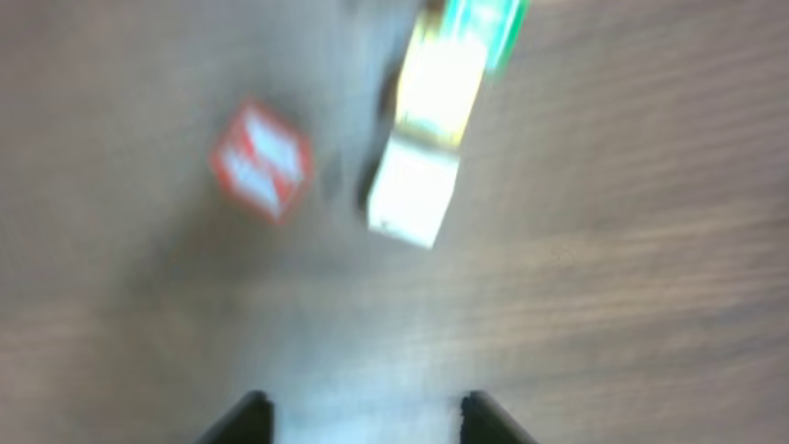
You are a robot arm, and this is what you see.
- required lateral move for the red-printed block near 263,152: left
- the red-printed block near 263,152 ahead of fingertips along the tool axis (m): 0.097
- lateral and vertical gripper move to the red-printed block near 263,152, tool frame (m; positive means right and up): [-0.035, 0.032]
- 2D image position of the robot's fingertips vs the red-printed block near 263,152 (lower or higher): lower
